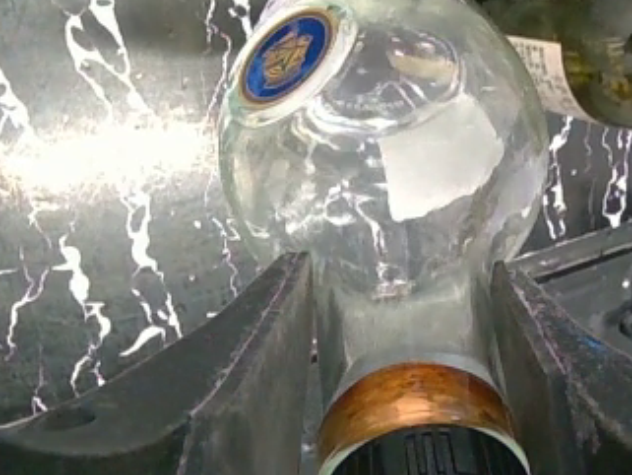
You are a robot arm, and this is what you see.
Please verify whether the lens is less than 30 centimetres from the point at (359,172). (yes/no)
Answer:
yes
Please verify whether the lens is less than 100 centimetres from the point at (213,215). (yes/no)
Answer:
yes
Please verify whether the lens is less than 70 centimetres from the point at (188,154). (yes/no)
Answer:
yes
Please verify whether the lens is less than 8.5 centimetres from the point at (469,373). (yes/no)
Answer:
no
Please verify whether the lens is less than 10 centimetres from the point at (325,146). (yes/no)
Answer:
no
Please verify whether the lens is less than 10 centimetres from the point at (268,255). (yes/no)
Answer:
no
